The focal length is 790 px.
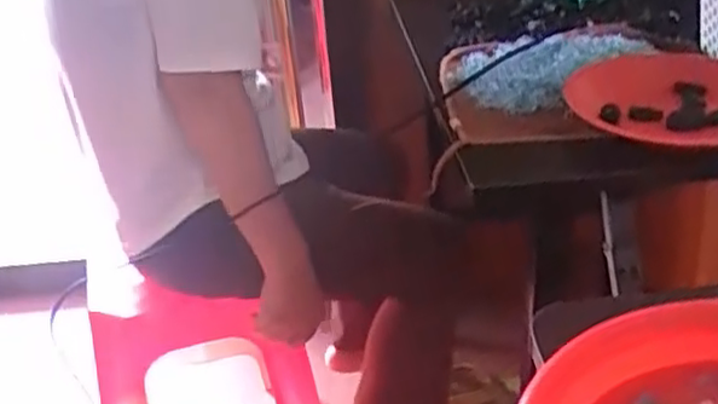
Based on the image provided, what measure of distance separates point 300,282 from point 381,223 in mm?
182

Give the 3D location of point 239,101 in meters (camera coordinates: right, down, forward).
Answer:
(-0.133, -0.113, 0.881)

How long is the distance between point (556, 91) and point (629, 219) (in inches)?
5.88

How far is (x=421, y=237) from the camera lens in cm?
116.0

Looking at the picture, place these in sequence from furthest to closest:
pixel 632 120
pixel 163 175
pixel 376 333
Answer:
pixel 376 333 → pixel 163 175 → pixel 632 120

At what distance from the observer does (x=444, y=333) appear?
120.0 cm

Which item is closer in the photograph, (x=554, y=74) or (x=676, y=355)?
(x=676, y=355)

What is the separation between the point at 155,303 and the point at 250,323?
13.6 centimetres

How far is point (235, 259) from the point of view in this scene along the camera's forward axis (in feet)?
3.165

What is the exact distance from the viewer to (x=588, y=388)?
398mm

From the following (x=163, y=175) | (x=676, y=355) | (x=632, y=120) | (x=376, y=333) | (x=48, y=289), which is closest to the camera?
(x=676, y=355)

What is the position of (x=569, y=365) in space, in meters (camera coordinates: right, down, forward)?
(0.106, 0.082, 0.394)

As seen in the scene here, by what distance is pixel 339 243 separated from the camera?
3.690ft

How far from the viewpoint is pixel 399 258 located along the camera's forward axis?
1.189 meters

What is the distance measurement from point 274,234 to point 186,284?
183 millimetres

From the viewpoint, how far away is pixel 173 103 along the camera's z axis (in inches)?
35.31

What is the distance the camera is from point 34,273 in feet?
6.506

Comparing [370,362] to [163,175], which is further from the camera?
[370,362]

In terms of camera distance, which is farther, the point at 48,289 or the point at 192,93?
the point at 48,289

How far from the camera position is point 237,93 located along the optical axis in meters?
0.872

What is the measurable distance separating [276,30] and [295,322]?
2.666 ft

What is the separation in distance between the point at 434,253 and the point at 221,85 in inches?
19.26

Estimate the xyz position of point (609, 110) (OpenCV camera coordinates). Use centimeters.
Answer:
(22.7, -8.2, 70.6)
